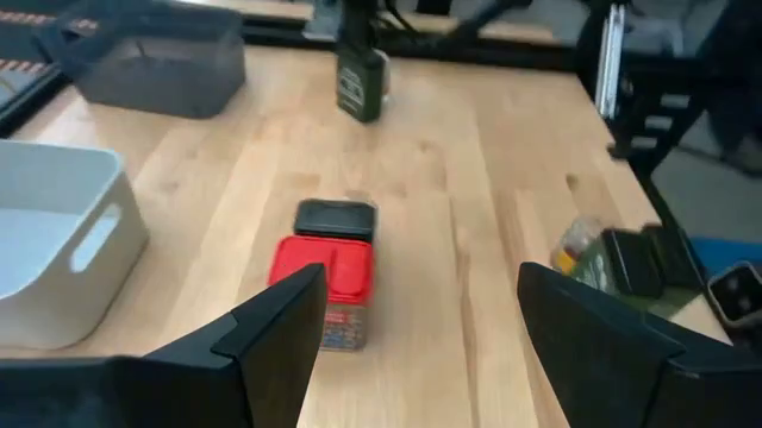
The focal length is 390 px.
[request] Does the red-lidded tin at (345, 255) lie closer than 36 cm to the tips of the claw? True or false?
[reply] true
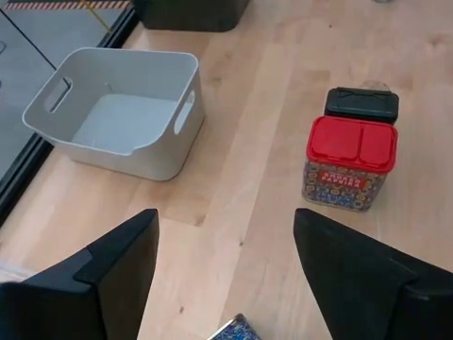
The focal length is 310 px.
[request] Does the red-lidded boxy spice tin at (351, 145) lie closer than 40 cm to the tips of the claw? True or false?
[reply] true
